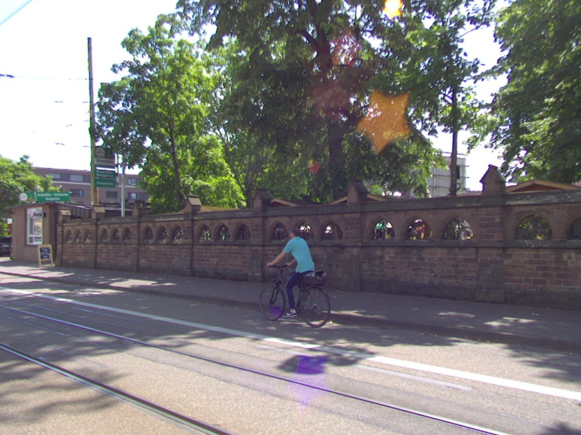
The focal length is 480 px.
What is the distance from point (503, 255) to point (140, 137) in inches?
576

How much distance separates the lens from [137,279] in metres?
17.3

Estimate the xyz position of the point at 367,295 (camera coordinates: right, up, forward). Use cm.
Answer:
(189, -186, 1165)

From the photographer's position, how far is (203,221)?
16492mm

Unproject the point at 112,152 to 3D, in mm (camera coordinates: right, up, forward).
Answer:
(-7734, 2773, 20960)

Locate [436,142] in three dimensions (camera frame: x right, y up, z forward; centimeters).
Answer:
(584, 294, 1923)

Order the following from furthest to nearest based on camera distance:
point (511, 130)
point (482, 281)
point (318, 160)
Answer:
point (511, 130) → point (318, 160) → point (482, 281)

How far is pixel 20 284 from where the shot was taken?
676 inches

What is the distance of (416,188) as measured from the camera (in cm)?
1869

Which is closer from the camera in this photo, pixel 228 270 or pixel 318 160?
pixel 228 270

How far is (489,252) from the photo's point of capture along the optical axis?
33.0 ft

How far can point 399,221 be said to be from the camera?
11.6 meters

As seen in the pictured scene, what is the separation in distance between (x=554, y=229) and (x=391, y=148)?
8739mm

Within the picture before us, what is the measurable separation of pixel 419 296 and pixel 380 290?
1043mm

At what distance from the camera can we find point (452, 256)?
1062cm

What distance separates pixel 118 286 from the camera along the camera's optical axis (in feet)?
50.2

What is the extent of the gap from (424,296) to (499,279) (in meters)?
1.72

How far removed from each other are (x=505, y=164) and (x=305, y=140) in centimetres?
1808

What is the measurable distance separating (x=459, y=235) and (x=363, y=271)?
2551 millimetres

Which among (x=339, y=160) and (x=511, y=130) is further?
(x=511, y=130)

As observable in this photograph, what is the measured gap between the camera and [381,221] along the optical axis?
39.7ft

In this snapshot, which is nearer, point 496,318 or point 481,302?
point 496,318

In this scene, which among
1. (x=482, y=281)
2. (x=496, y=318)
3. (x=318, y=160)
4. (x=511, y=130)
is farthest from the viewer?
(x=511, y=130)
